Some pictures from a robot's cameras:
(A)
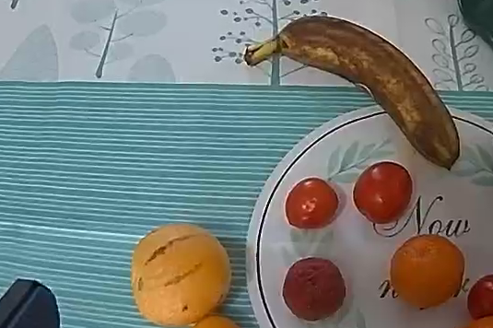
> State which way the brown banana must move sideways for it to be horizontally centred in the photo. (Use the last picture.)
left
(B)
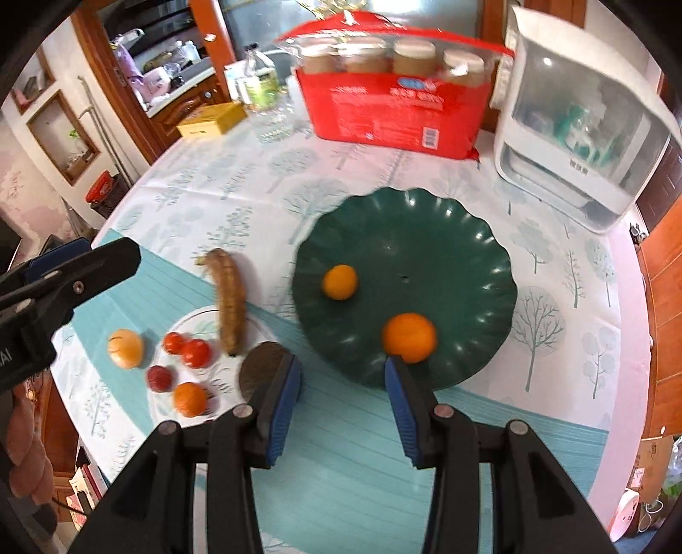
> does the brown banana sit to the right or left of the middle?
left
